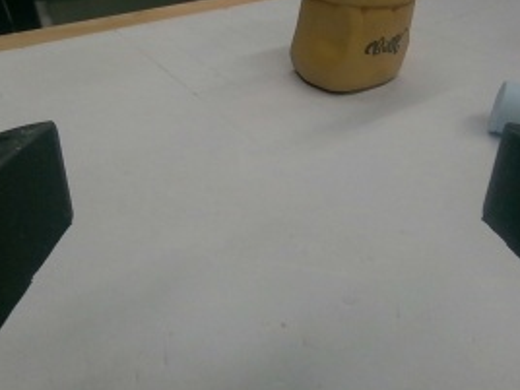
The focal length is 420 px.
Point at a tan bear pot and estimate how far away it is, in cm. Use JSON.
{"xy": [352, 37], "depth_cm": 26.7}
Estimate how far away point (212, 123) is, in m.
0.259
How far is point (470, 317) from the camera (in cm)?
15.5
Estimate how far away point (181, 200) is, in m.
0.202
